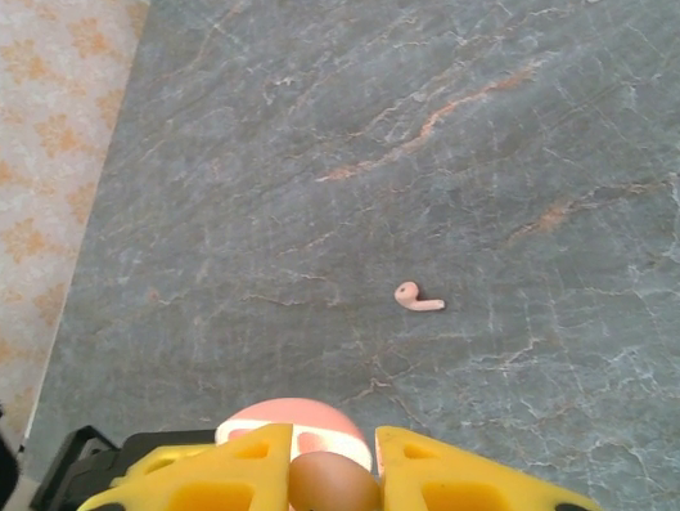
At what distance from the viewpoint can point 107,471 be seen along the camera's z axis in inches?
6.85

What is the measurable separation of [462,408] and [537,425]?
0.142 ft

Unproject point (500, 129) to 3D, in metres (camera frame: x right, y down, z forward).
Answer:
(0.104, -0.082, 0.326)

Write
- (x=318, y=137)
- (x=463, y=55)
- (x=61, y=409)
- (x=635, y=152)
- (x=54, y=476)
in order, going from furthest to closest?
1. (x=61, y=409)
2. (x=318, y=137)
3. (x=463, y=55)
4. (x=635, y=152)
5. (x=54, y=476)

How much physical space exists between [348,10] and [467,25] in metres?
0.122

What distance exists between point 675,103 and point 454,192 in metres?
0.129

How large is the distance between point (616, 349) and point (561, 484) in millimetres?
75

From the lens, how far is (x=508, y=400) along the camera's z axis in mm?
281

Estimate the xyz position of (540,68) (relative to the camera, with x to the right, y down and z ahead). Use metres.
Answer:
(0.128, -0.119, 0.320)

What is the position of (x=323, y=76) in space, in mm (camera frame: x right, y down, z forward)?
(-14, -154, 435)

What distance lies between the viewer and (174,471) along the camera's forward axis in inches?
2.80

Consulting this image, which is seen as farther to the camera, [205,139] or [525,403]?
[205,139]

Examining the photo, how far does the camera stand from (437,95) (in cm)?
36.1

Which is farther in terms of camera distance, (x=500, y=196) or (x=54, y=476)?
(x=500, y=196)

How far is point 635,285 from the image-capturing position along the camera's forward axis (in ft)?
0.851

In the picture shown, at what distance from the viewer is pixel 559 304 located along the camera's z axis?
278 mm

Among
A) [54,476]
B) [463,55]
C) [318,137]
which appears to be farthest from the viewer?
[318,137]

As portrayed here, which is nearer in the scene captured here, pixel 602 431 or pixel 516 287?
pixel 602 431

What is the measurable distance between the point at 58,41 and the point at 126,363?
0.441 m

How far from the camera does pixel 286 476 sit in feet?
0.231

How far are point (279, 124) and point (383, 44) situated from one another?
11.4 centimetres

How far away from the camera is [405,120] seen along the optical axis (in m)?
0.372

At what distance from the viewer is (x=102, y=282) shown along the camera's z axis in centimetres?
56.0
